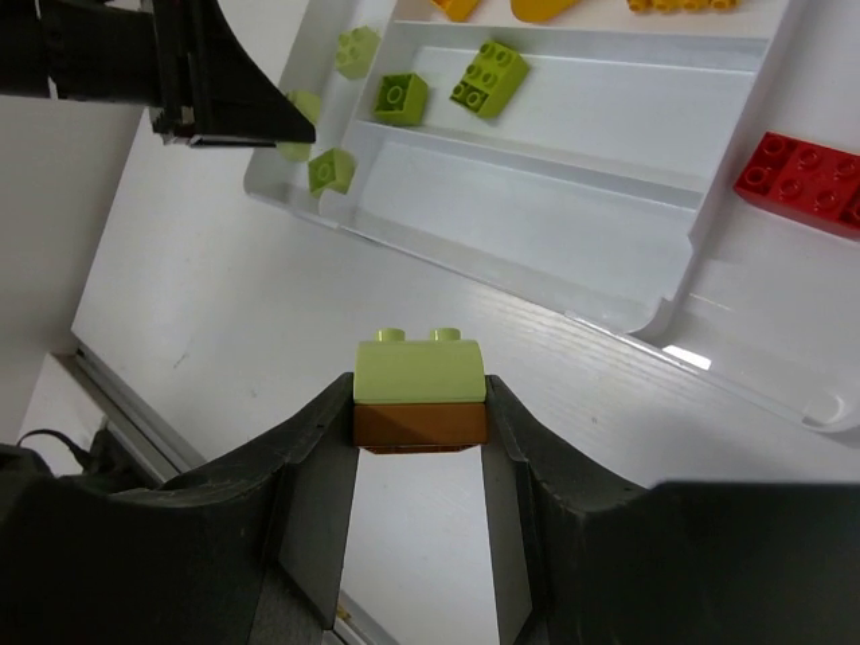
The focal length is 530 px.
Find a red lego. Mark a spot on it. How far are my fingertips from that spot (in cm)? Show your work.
Where the fingertips would meet: at (420, 386), depth ~ 14.9 cm
Red lego: at (804, 182), depth ~ 24.7 cm
Forward = object depth - fingertip depth = 24.7 - 14.9 = 9.8 cm
Right of the fingertips ~ 17.8 cm
Down from the fingertips ~ -8.4 cm
Total distance = sqrt(forward**2 + right**2 + down**2) = sqrt(9.8**2 + 17.8**2 + (-8.4)**2) = 22.0 cm
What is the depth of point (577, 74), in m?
0.339
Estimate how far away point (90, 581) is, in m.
0.040
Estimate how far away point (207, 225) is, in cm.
55.4
